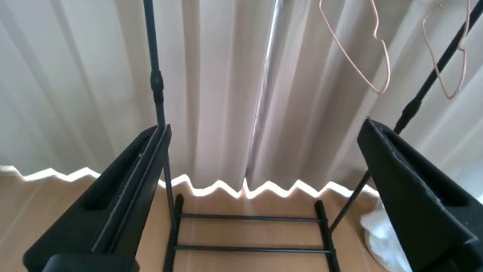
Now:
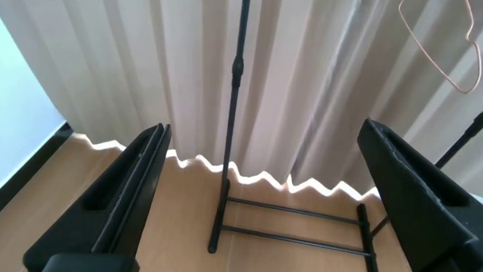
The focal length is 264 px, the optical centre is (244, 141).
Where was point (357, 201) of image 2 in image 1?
[315, 198]
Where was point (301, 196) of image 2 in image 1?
[259, 201]
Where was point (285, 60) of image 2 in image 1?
[217, 66]
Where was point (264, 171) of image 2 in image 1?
[218, 180]
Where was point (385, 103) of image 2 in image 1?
[325, 100]
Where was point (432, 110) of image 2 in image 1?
[369, 102]
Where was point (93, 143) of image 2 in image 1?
[23, 175]
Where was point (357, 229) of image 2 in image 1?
[316, 227]
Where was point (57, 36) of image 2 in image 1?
out of view
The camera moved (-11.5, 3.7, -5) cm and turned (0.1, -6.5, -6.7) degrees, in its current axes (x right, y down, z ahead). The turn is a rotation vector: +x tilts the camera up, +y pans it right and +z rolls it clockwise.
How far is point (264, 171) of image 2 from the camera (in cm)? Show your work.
In image 1: (218, 180)
Lens distortion: small
Corrected for the turn = (218, 180) rotated by (-0.1, 6.5, 6.7) degrees = (244, 179)
Parallax in x = 244 - 264 = -20 px
Pixels from centre = 244 - 244 = 0 px
Depth = (focal length × move right - pixels from centre × move ahead) / parallax = (264 × (-11.5) - 0 × (-5)) / (-20) = (-3036 - 0) / (-20) = -3036 / (-20) = 151.8 cm
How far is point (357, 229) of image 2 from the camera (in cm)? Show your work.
In image 1: (316, 227)
Lens distortion: small
Corrected for the turn = (316, 227) rotated by (-0.1, 6.5, 6.7) degrees = (338, 241)
Parallax in x = 338 - 357 = -19 px
Pixels from centre = 338 - 244 = 94 px
Depth = (focal length × move right - pixels from centre × move ahead) / parallax = (264 × (-11.5) - 94 × (-5)) / (-19) = (-3036 - (-470)) / (-19) = -2566 / (-19) = 135.1 cm
